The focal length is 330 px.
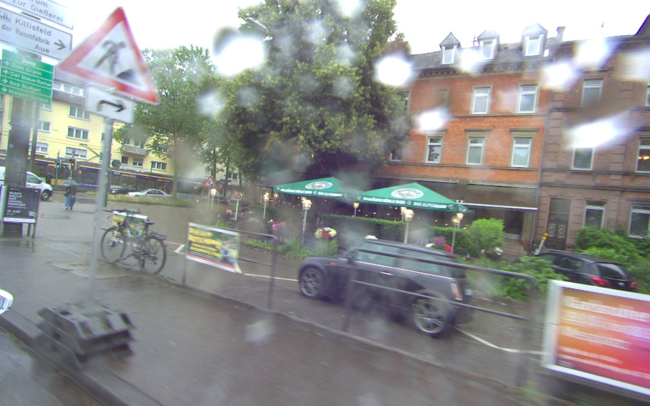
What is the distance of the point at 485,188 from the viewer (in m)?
22.5

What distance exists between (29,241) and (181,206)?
2781 centimetres

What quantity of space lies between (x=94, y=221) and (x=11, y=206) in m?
2.71

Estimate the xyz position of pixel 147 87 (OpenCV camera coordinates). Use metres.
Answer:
(-1.69, -1.13, 3.16)

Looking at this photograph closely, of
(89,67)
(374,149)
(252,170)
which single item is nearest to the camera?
(89,67)

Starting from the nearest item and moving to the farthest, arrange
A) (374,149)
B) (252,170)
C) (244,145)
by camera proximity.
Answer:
(374,149)
(252,170)
(244,145)

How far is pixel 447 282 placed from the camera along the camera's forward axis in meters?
5.60

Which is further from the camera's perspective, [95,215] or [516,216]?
[516,216]

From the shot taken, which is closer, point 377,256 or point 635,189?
point 377,256

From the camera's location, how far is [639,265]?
14.1 m

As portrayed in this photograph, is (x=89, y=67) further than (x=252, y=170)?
No

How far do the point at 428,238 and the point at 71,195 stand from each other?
63.1ft

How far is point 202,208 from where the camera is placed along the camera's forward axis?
119 feet

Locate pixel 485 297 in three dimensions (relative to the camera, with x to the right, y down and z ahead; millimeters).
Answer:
(4684, 2416, 9847)

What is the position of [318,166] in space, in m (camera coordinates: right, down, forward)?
(-0.51, -2.74, 21.10)

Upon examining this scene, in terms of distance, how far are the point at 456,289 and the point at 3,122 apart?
10888 millimetres

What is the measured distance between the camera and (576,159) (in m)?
21.0

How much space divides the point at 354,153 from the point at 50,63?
16842 millimetres

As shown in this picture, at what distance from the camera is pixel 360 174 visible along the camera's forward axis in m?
27.2

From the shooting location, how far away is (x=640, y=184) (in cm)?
1903

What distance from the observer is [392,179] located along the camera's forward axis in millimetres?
25747

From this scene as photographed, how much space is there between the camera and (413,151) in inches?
994

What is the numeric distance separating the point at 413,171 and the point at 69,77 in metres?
24.1
